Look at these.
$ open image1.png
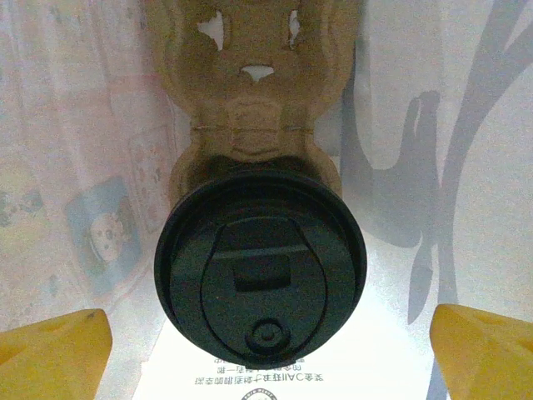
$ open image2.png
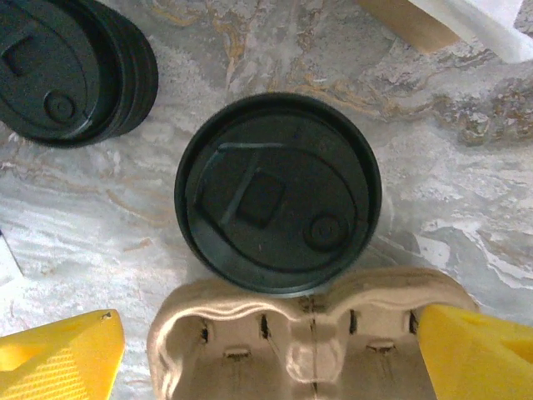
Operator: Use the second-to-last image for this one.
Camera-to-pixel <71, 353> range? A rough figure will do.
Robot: Somewhere near 8 centimetres.
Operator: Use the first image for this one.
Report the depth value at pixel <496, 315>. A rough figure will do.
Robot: Approximately 8 centimetres.
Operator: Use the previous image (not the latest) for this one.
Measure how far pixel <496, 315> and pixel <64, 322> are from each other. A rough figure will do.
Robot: My estimate is 11 centimetres.
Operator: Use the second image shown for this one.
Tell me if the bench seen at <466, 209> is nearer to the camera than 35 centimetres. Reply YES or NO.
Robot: YES.
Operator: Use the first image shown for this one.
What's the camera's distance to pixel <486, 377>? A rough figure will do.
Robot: Pixel <486, 377> sits about 7 centimetres away.
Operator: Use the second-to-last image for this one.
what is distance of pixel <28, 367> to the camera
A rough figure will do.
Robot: Around 6 centimetres.
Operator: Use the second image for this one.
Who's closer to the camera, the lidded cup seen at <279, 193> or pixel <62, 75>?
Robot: The lidded cup seen at <279, 193> is closer.
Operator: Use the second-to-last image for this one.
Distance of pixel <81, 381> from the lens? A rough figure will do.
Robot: Roughly 8 centimetres.
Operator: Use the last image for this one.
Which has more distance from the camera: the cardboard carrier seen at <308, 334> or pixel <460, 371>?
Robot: It's the cardboard carrier seen at <308, 334>.
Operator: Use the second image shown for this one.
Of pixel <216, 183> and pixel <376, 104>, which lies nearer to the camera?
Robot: Pixel <216, 183>, I think.
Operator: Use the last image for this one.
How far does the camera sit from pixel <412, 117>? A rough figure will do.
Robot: 24 centimetres from the camera.
